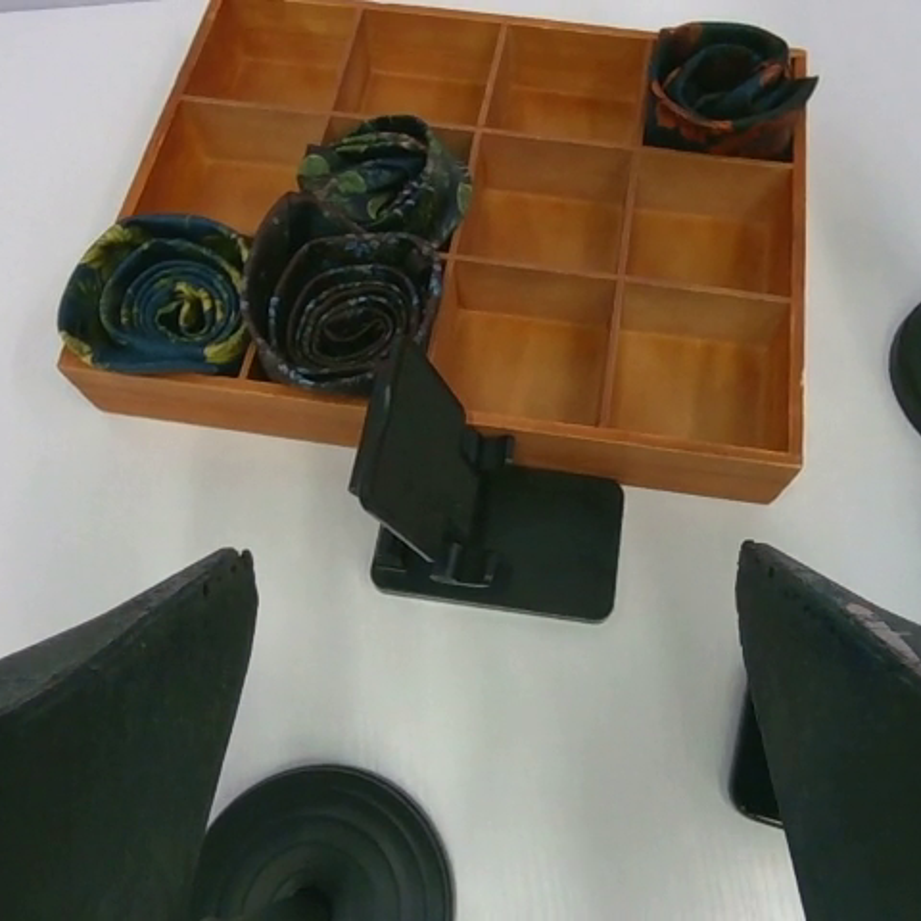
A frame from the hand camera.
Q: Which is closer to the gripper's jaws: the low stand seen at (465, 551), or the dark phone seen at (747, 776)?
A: the low stand
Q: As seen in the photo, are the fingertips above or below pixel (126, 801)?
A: above
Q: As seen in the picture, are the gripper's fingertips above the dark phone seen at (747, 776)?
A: yes
